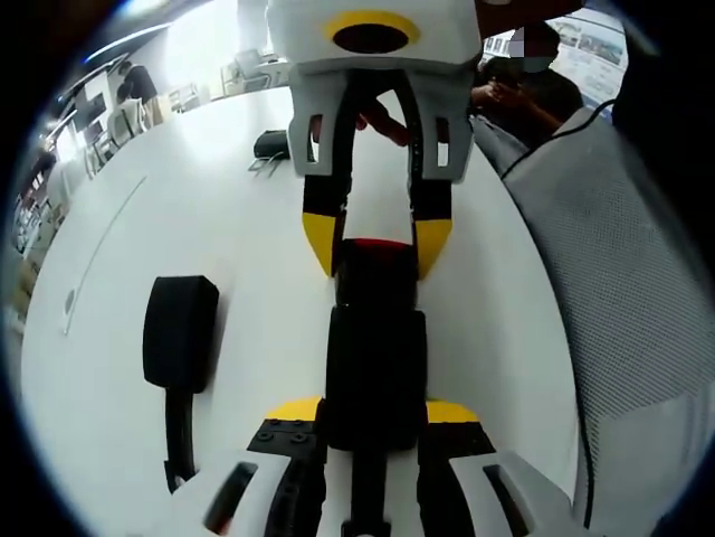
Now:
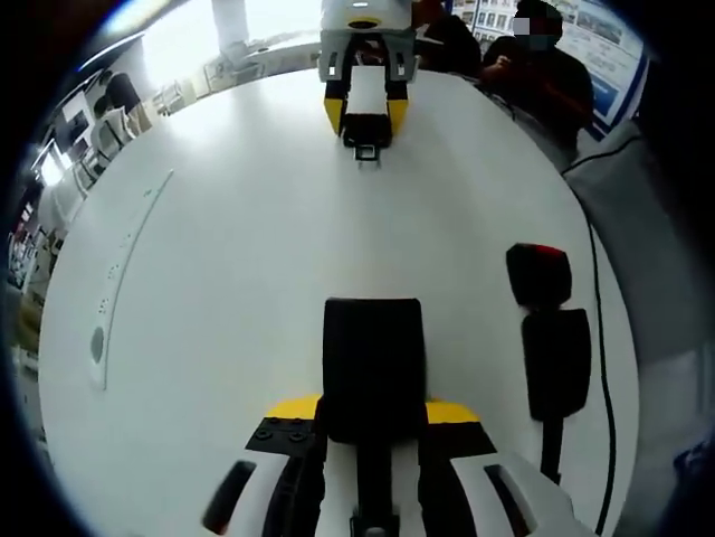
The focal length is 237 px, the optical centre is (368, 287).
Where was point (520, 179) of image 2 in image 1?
hidden
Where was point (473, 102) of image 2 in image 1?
hidden
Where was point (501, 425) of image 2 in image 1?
hidden
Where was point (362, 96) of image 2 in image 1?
hidden
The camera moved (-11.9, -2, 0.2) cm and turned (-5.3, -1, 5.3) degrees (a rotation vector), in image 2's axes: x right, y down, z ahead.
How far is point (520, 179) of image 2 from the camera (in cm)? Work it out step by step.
Same point in image 1: hidden, so can't triangulate
Depth ≈ 21.7 cm
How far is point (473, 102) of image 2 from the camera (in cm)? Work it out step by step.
Same point in image 1: hidden, so can't triangulate
Depth ≈ 32.2 cm
